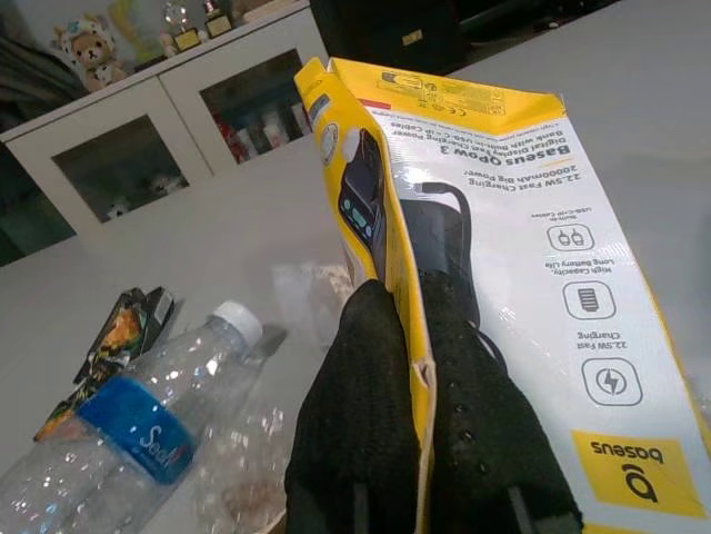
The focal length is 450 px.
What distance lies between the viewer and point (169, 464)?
0.199 meters

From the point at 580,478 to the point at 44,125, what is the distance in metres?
1.191

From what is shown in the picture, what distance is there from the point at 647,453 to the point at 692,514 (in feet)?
0.038

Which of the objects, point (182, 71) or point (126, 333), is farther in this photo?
point (182, 71)

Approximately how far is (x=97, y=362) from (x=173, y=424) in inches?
4.72

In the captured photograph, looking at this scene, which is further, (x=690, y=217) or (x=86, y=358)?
(x=86, y=358)

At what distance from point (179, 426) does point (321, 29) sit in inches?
41.08

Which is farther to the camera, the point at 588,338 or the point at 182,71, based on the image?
the point at 182,71

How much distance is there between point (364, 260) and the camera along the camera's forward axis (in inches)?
4.64

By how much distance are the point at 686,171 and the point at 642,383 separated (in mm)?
222

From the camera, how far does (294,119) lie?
1173mm

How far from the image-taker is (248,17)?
1029 millimetres

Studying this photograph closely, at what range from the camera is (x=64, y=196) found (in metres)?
1.044

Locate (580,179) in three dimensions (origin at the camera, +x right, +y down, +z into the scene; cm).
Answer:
(7.3, -2.8, 14.8)

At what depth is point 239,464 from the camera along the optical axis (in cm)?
20.4

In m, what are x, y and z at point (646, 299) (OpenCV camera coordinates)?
(0.073, 0.009, 0.113)

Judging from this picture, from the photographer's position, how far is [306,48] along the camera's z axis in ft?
3.307

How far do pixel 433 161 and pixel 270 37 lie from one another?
38.16 inches

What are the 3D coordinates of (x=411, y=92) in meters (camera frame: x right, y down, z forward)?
(0.022, -0.070, 0.184)

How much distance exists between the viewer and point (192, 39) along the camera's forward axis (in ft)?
3.872

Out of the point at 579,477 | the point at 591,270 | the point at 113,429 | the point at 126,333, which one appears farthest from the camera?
the point at 126,333

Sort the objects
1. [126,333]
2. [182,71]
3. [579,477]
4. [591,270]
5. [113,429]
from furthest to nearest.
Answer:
[182,71], [126,333], [113,429], [591,270], [579,477]

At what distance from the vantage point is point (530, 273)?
131mm
